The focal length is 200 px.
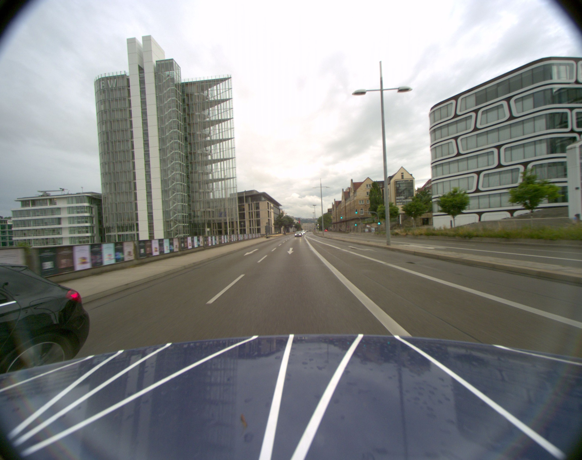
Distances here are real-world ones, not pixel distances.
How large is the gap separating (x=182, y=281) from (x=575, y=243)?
23.8 meters

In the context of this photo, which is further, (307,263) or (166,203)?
(166,203)

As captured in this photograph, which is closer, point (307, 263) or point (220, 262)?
point (307, 263)

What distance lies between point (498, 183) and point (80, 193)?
389 feet

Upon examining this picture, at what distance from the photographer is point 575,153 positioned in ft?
70.9

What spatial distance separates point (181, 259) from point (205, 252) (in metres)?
4.32

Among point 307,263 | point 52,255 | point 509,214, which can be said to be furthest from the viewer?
point 509,214

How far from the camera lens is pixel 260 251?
17.3 metres

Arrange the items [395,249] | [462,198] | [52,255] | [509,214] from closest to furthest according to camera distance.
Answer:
[52,255] < [395,249] < [462,198] < [509,214]

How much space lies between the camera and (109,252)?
828 cm

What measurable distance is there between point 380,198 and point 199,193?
6501cm

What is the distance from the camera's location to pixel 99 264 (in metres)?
7.80

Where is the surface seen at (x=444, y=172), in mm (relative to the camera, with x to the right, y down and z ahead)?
(29248, -11485, 39182)

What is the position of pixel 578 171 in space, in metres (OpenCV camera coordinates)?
(30.23, -6.46, 21.59)

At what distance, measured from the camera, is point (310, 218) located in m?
71.1

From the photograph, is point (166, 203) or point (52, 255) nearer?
point (52, 255)

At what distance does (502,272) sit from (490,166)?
3944cm

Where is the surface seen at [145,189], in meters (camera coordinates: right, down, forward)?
(-51.60, -14.88, 72.07)

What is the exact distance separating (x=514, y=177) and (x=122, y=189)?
104160mm

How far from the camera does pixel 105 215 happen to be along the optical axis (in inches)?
2969

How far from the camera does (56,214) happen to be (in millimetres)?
75667

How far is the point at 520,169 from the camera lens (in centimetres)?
3147

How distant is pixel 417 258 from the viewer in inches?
443
